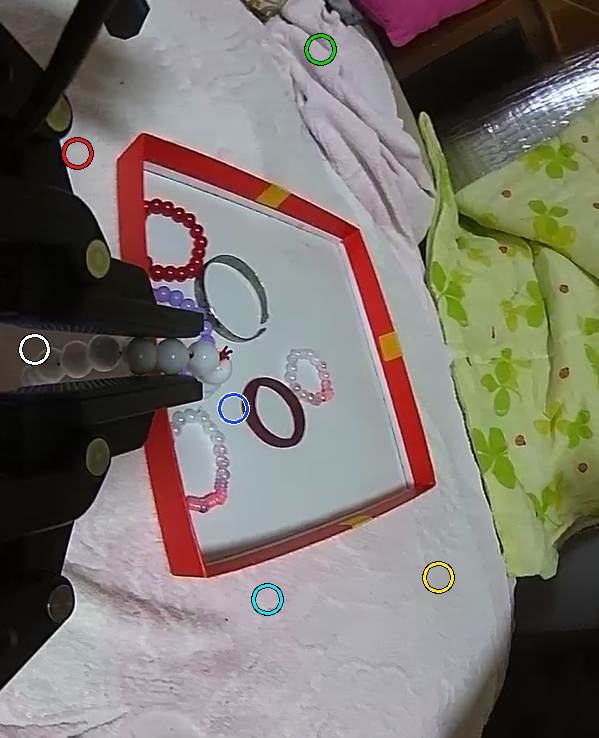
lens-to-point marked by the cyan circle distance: 273 mm.
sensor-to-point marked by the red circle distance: 265 mm.
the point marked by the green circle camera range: 623 mm.
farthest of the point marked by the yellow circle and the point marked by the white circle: The point marked by the yellow circle.
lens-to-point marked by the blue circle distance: 296 mm.
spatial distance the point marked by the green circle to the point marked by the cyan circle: 733 mm.
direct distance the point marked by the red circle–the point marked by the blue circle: 197 mm.
